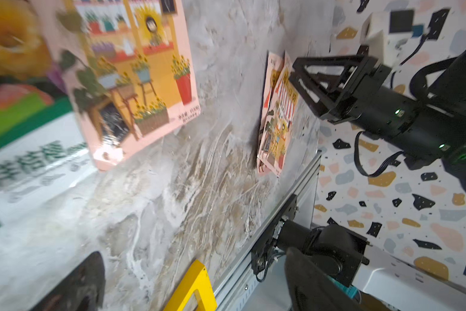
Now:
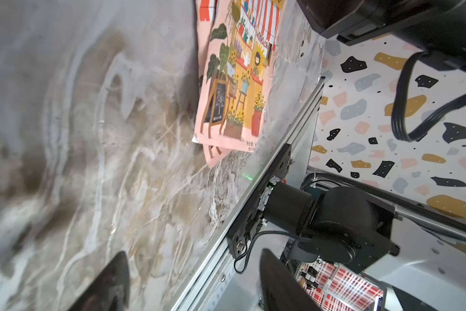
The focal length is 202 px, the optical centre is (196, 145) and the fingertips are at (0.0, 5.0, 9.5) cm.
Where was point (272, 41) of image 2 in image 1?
[290, 119]
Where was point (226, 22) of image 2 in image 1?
[273, 109]
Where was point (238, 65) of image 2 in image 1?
[276, 128]
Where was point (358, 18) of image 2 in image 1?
[331, 115]
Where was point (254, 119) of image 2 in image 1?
[280, 159]
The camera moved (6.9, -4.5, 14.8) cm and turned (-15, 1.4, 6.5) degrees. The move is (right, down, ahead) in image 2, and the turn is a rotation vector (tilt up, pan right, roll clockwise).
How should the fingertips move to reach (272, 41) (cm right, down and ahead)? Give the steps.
In image 1: (290, 119)
Lens distortion: small, but non-square pixels can throw off triangulation
Depth by eye ~ 20.1 cm
Right of the camera ~ 7.6 cm
Down from the camera ~ -9.7 cm
Offset = (right, down, depth) - fingertips = (7.6, -9.7, 20.1) - (0.0, 5.0, 9.5) = (7.6, -14.7, 10.6) cm
Would the fingertips close on that exact spot? no
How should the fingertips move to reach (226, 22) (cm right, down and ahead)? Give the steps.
In image 1: (273, 109)
Lens distortion: small, but non-square pixels can throw off triangulation
Depth by eye ~ 13.9 cm
Right of the camera ~ 2.1 cm
Down from the camera ~ -7.9 cm
Offset = (right, down, depth) - fingertips = (2.1, -7.9, 13.9) - (0.0, 5.0, 9.5) = (2.1, -12.9, 4.4) cm
Would the fingertips close on that exact spot? no
